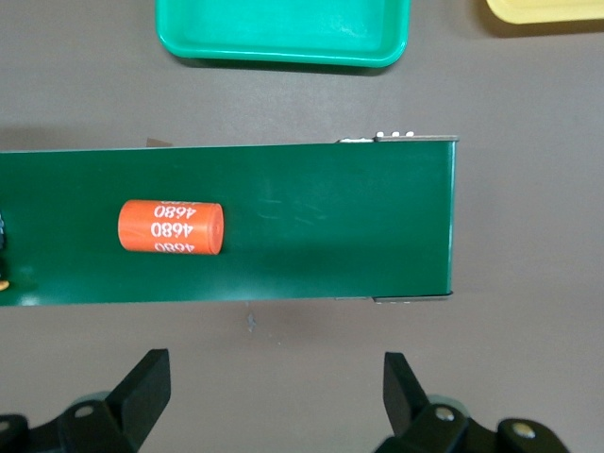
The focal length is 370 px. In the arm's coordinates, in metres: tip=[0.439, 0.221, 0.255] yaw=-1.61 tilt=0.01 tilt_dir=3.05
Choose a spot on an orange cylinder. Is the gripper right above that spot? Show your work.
Orange cylinder: at (162, 226)
Going straight down, the gripper lands at: (291, 266)
Offset right in the picture ≈ -0.110 m
Offset up in the picture ≈ 0.043 m
Picture right, in the arm's axes = (cos(yaw), sin(yaw)) = (cos(-1.61), sin(-1.61)) = (-0.039, -0.999)
Picture up, in the arm's axes = (-sin(yaw), cos(yaw)) = (0.999, -0.039)
Move = offset right × picture right + offset up × picture up = -0.110 × (-0.039, -0.999) + 0.043 × (0.999, -0.039) = (0.047, 0.108) m
Goal = tip + move = (0.439, 0.221) + (0.047, 0.108) = (0.486, 0.329) m
Length of the move = √(0.047² + 0.108²) = 0.118 m
Lined up (within 0.02 m)? 0.118 ≥ 0.02, so no
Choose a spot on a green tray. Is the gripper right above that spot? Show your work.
Green tray: at (336, 219)
Going straight down, the gripper lands at: (291, 266)
Offset right in the picture ≈ 0.043 m
Offset up in the picture ≈ 0.045 m
Picture right, in the arm's axes = (cos(yaw), sin(yaw)) = (cos(-1.61), sin(-1.61)) = (-0.039, -0.999)
Picture up, in the arm's axes = (-sin(yaw), cos(yaw)) = (0.999, -0.039)
Move = offset right × picture right + offset up × picture up = 0.043 × (-0.039, -0.999) + 0.045 × (0.999, -0.039) = (0.043, -0.045) m
Goal = tip + move = (0.439, 0.221) + (0.043, -0.045) = (0.482, 0.176) m
Length of the move = √(0.043² + (-0.045)²) = 0.062 m
Lined up (within 0.02 m)? 0.062 ≥ 0.02, so no
